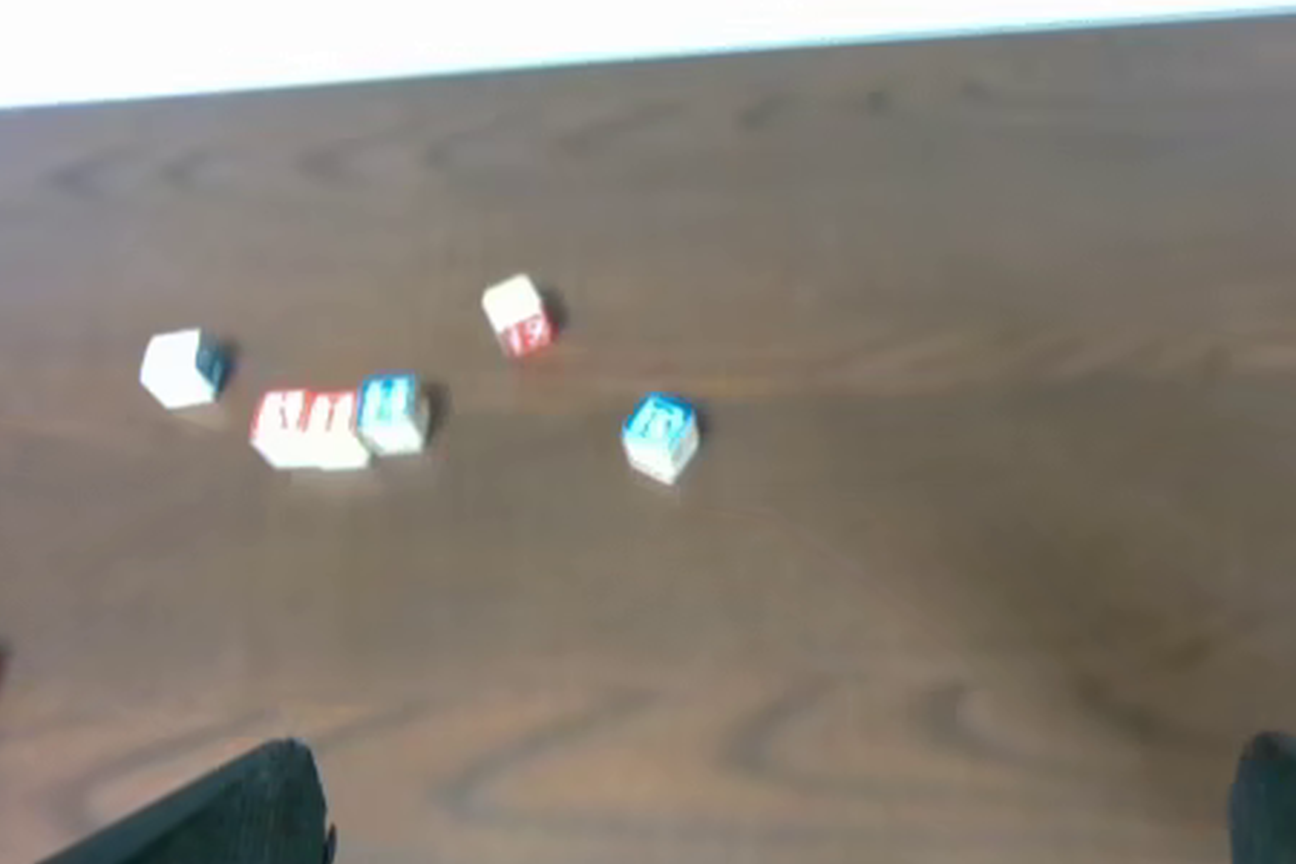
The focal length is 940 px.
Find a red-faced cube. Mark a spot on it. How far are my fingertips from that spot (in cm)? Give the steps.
Where the fingertips would meet: pixel (761, 811), depth ~ 9.5 cm
Red-faced cube: pixel (514, 298), depth ~ 56.9 cm
Ahead = object depth - fingertip depth = 56.9 - 9.5 = 47.4 cm
Right of the fingertips ~ -15.1 cm
Down from the fingertips ~ -13.8 cm
Distance = sqrt(ahead**2 + right**2 + down**2) = sqrt(47.4**2 + (-15.1)**2 + (-13.8)**2) = 51.6 cm
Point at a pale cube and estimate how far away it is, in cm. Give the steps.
Location: (390, 410)
Edges: (393, 375), (393, 453)
Size in pixels = 453 - 375 = 78 px
Actual size ~ 4.5 cm
Distance from the camera = focal length * actual size / size in pixels = 940 * 4.5 / 78 = 54.2 cm
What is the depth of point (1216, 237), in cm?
60.0
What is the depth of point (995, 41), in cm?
72.3
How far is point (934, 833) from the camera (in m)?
0.420
